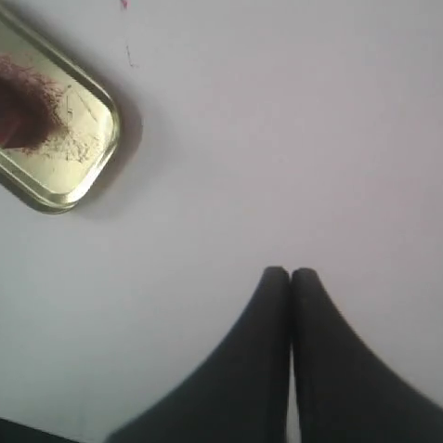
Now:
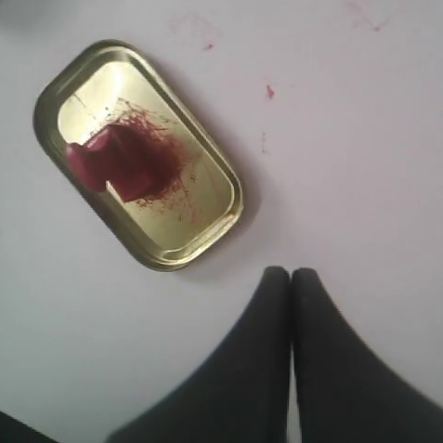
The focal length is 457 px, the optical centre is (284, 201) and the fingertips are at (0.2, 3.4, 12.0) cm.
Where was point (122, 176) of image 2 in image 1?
out of view
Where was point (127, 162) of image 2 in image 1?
[0, 111]
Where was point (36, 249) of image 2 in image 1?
out of view
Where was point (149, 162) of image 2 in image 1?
[22, 106]
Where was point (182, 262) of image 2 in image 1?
[74, 200]
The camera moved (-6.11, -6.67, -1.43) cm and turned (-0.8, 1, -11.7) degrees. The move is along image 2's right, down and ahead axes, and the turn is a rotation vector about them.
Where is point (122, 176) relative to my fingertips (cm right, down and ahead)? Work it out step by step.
In image 1: out of view, so can't triangulate
Depth by eye ≈ 26.3 cm
Right of the camera = (x - centre x) · depth / focal length = (122 - 284) · 26.3 / 457 = -9.3 cm
Down from the camera = (y - centre y) · depth / focal length = (176 - 201) · 26.3 / 457 = -1.4 cm
From the fingertips = (right, down, depth) - fingertips = (-9.3, -1.4, 26.3) - (0.2, 3.4, 12.0) = (-9.5, -4.8, 14.3) cm
Between the fingers? no
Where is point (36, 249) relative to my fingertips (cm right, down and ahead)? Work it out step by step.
In image 1: out of view, so can't triangulate
Depth by eye ≈ 30.0 cm
Right of the camera ≈ -16.1 cm
Down from the camera ≈ 3.1 cm
From the fingertips = (right, down, depth) - fingertips = (-16.1, 3.1, 30.0) - (0.2, 3.4, 12.0) = (-16.3, -0.3, 18.0) cm
Between the fingers? no
